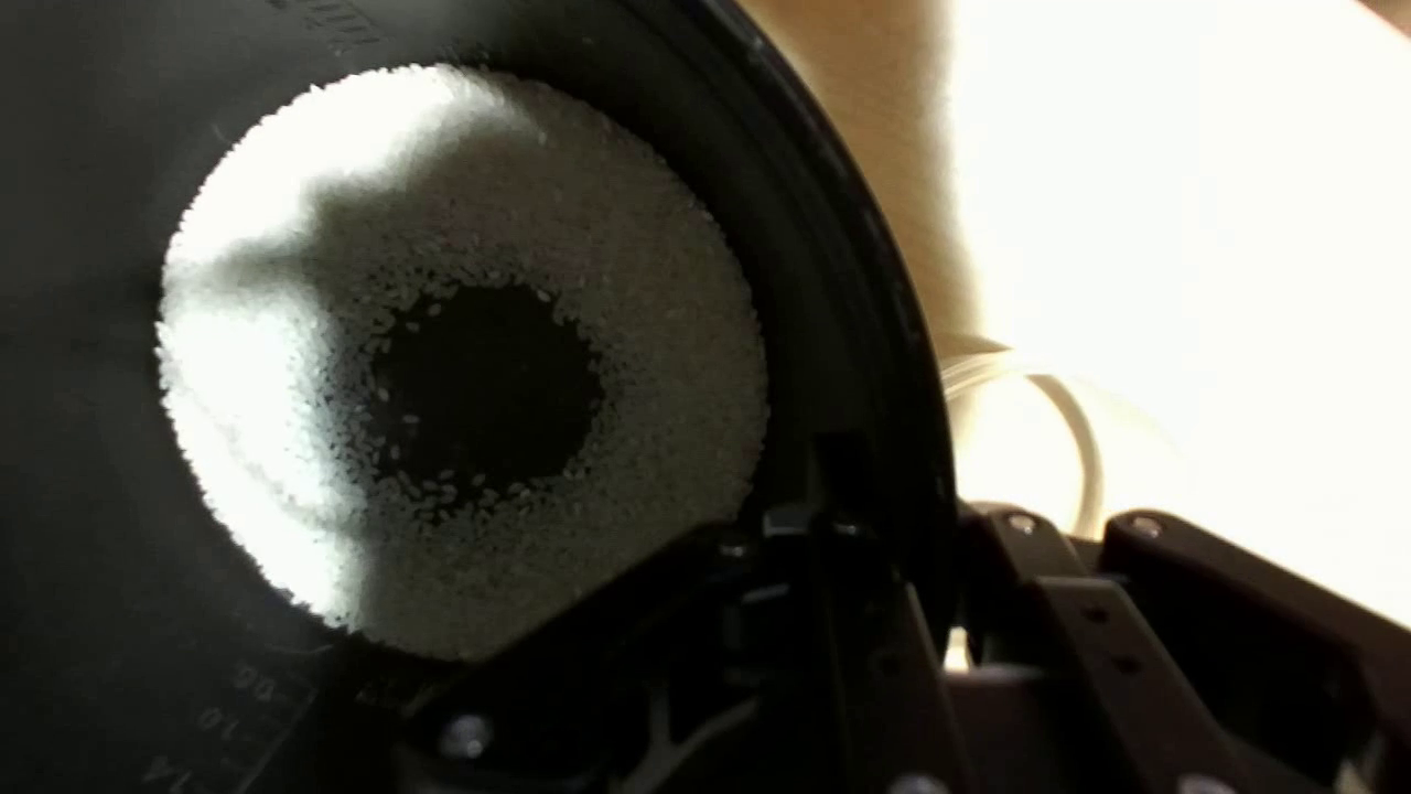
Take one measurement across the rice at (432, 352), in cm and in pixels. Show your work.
Actual size ≈ 15.7 cm
Edges: (199, 484), (697, 203)
Apparent size = √((697 − 199)² + (484 − 203)²) = 572 px
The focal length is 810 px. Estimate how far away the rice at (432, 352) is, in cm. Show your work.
Distance = focal length × actual size ÷ apparent size = 810 × 15.7 ÷ 572 = 22.2 cm
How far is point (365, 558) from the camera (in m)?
0.228
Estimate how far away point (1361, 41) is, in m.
0.303
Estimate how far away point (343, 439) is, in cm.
22.5
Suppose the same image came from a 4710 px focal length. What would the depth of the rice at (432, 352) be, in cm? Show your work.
Distance = focal length × actual size ÷ apparent size = 4710 × 15.7 ÷ 572 = 129.3 cm
